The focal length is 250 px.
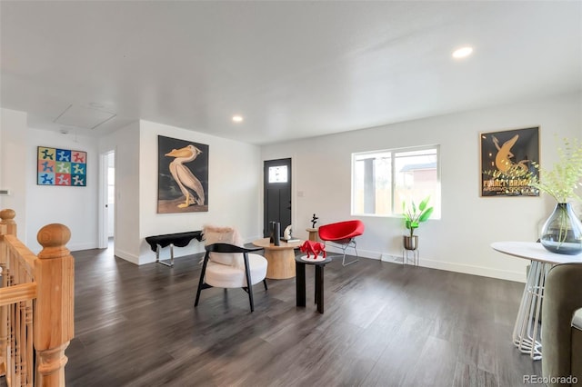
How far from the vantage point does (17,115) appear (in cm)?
380

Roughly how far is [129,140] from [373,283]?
4.76 metres

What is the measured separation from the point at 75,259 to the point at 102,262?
24.2 inches

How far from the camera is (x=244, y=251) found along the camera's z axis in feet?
8.34

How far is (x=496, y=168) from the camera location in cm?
369

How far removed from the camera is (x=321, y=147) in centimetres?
554

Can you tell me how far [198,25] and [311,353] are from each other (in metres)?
2.69

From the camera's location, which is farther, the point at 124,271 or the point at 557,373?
the point at 124,271

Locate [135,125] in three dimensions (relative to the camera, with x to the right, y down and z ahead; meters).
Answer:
(-2.70, -1.18, 4.38)

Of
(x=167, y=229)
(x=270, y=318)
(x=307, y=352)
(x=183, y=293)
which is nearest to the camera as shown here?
(x=307, y=352)

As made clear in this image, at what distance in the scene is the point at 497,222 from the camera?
3.69m

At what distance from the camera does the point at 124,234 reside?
466cm

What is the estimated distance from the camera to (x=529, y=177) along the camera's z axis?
341 centimetres

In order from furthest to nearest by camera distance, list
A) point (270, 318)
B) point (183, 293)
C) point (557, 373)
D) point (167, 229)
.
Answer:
point (167, 229) > point (183, 293) > point (270, 318) > point (557, 373)

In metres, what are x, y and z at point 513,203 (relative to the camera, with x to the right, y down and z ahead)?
(3.17, 0.14, 3.59)

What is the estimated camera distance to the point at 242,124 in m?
4.61

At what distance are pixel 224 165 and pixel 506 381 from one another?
17.5 feet

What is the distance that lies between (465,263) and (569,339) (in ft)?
9.49

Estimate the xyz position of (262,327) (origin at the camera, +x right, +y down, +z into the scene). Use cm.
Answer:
(-26, 122, 229)

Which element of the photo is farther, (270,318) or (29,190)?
(29,190)

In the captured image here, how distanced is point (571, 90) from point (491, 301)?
2.82 m

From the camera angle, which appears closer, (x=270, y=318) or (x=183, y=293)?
(x=270, y=318)

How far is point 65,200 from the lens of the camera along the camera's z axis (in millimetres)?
5199
